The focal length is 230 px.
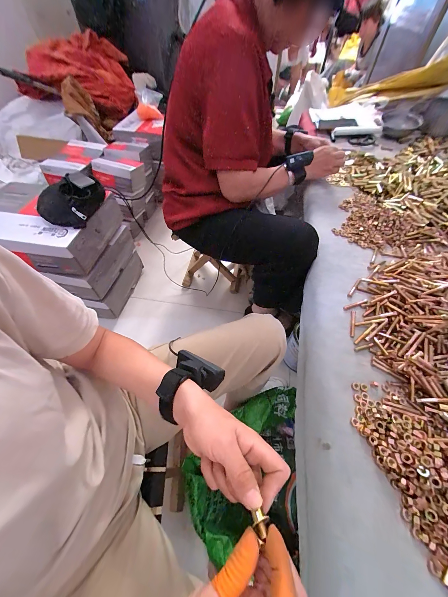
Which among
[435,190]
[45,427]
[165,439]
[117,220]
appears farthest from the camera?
[117,220]

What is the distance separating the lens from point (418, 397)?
37.6cm

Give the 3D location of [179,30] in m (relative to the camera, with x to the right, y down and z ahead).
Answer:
(-0.357, -2.142, 1.839)

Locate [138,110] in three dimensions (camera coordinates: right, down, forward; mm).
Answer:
(-446, -980, 1200)

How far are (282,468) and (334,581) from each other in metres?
0.222

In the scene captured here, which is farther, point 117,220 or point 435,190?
point 117,220

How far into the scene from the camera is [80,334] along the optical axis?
29.2cm

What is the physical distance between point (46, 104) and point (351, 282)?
1.862 m

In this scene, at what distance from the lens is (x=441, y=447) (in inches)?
12.62

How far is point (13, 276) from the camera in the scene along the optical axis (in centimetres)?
21.8

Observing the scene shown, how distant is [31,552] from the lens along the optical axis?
0.226 m

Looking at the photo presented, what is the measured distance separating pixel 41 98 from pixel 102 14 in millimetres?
974

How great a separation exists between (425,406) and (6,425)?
1.739 feet

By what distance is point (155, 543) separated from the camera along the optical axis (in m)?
0.344

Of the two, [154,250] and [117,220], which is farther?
[154,250]

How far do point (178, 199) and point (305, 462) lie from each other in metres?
0.698

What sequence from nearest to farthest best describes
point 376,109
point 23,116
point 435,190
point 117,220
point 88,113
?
point 435,190
point 117,220
point 376,109
point 88,113
point 23,116

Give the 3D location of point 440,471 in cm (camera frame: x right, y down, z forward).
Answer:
(28.2, 22.6, 29.9)

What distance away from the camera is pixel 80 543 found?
0.281 meters

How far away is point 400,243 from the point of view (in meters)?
0.582

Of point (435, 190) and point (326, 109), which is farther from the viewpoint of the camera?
point (326, 109)

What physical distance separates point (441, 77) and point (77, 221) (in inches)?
56.18

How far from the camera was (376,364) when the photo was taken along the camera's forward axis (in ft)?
1.366
